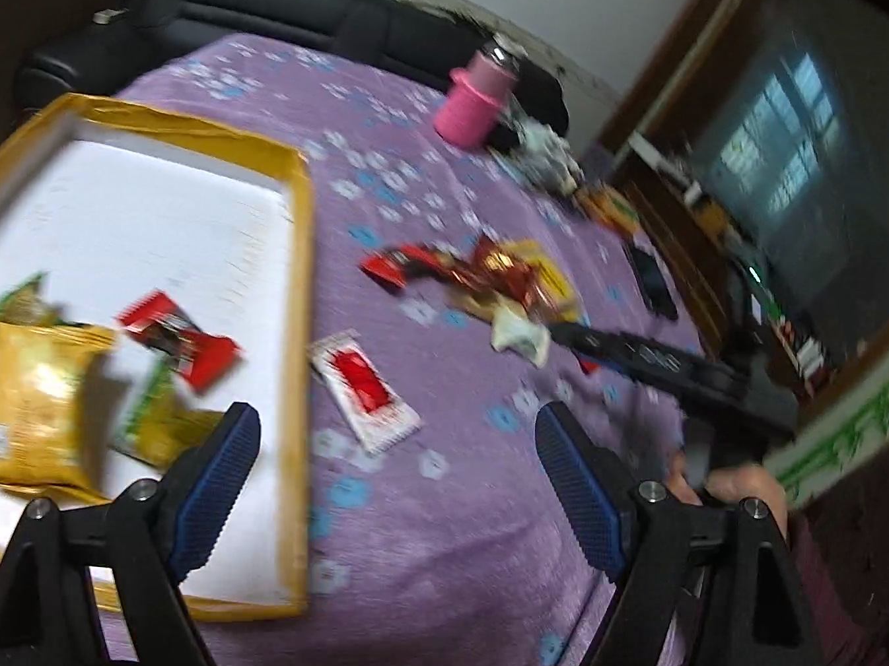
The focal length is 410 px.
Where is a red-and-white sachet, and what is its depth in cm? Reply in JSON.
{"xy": [368, 395], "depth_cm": 22.1}
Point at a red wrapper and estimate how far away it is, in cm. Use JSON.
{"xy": [180, 342], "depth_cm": 18.1}
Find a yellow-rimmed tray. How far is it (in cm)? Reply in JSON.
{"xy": [299, 263], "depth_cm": 23.4}
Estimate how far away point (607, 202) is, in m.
0.608
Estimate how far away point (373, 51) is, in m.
1.254
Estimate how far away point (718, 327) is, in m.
0.892
